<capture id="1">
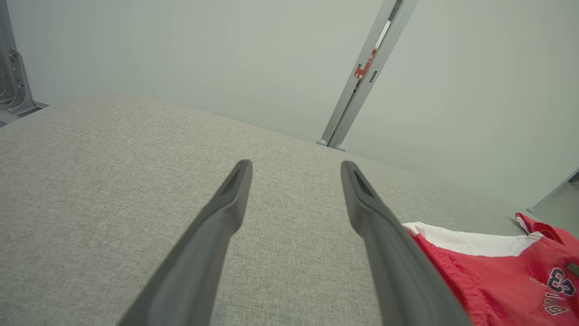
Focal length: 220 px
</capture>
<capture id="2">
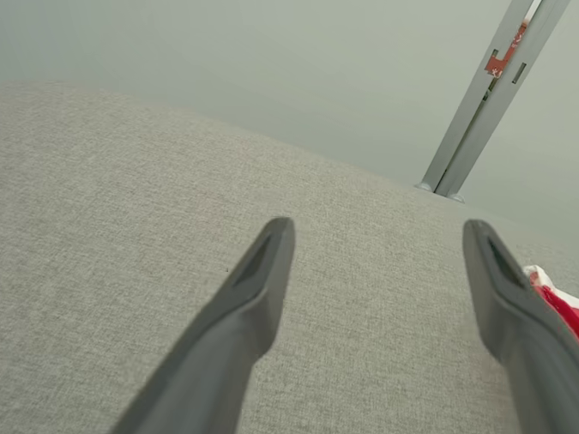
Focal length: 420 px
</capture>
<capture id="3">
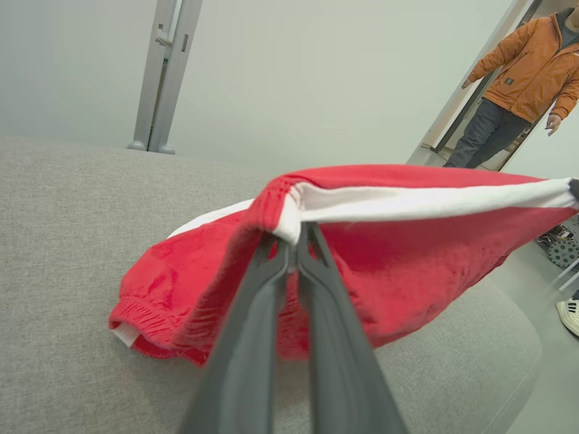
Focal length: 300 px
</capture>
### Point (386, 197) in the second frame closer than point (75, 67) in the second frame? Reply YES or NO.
YES

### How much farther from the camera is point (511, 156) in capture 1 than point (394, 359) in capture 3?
482 mm

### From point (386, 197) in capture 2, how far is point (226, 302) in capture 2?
approx. 339 mm

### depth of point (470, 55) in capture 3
approx. 1013 mm

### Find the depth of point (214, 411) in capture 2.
approx. 67 mm

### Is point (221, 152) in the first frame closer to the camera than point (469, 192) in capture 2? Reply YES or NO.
YES

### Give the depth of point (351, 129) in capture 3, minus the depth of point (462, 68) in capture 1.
361 mm

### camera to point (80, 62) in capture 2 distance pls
approx. 758 mm

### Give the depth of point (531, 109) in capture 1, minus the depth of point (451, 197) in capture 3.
553 mm

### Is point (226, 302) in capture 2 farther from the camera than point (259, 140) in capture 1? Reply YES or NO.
NO

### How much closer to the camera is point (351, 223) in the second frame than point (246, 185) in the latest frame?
105 mm

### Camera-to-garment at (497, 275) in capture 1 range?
approx. 277 mm

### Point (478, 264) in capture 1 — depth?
approx. 280 mm

